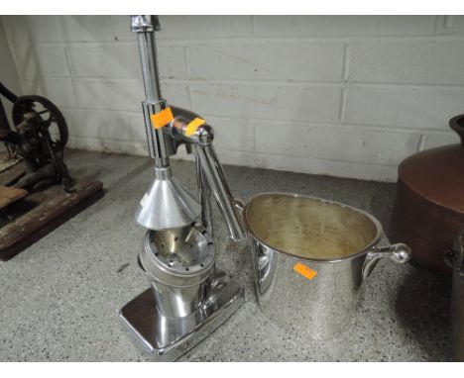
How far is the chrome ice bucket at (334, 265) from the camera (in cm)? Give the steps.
Opposite edges: (252, 256), (410, 256)
Physical span: about 22.1 cm
Apparent span = 410 - 252 = 158 px
Focal length: about 350 px
Depth = focal length * physical span / apparent span = 350 * 22.1 / 158 = 49.0 cm
